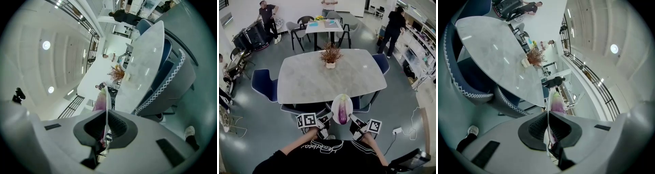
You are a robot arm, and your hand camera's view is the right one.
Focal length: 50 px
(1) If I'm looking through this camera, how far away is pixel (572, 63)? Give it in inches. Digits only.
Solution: 133.9
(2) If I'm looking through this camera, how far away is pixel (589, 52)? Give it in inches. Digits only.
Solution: 155.9
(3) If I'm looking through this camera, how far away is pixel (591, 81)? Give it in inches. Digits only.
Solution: 104.5
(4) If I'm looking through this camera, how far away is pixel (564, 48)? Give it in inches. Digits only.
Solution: 181.8
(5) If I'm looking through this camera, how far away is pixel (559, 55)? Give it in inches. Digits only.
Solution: 178.0
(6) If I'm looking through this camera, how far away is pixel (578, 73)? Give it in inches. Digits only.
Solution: 112.0
